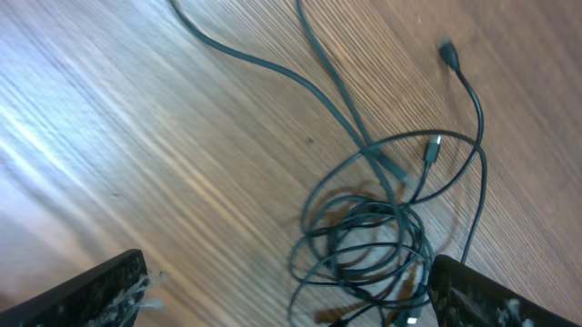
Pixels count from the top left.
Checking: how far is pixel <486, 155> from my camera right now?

About 25.5 cm

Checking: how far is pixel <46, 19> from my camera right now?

About 20.0 cm

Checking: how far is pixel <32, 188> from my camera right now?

About 22.9 cm

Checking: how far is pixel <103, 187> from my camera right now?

About 23.3 cm

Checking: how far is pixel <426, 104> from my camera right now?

About 23.9 cm

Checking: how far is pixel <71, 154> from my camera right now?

About 22.4 cm

